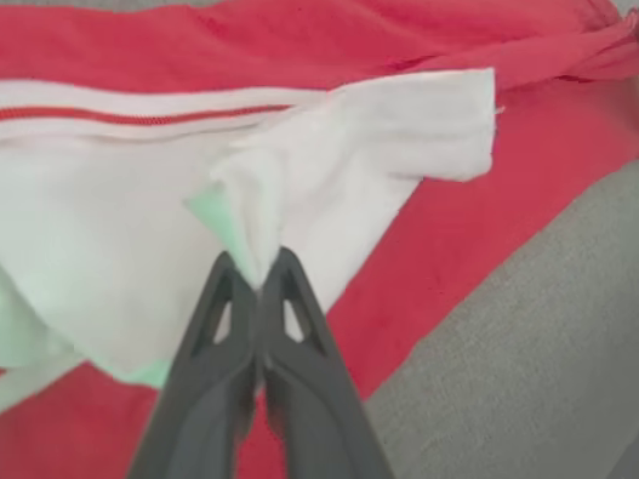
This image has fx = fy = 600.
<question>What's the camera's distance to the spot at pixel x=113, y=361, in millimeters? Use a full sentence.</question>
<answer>From the viewpoint of this photo, the spot at pixel x=113, y=361 is 133 mm away.</answer>
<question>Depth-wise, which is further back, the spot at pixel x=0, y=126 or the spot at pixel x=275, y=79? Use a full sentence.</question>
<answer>Of the two, the spot at pixel x=0, y=126 and the spot at pixel x=275, y=79, the farther is the spot at pixel x=275, y=79.</answer>
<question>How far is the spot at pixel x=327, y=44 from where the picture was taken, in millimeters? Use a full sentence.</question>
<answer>The photo places the spot at pixel x=327, y=44 at a depth of 247 mm.</answer>
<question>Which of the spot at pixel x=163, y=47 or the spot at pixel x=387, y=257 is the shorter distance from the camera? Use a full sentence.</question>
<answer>The spot at pixel x=163, y=47 and the spot at pixel x=387, y=257 differ in depth, and the closer of them is the spot at pixel x=163, y=47.</answer>
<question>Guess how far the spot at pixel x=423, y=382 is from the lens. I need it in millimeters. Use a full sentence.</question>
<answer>The estimated depth of the spot at pixel x=423, y=382 from the camera is 237 mm.</answer>
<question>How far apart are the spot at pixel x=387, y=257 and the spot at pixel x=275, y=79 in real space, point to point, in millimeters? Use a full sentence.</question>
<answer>A string stretched from the spot at pixel x=387, y=257 to the spot at pixel x=275, y=79 would measure 82 mm.</answer>
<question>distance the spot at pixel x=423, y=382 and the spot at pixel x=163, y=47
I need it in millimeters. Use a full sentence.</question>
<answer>Measured in 3D, the distance from the spot at pixel x=423, y=382 to the spot at pixel x=163, y=47 is 157 mm.</answer>
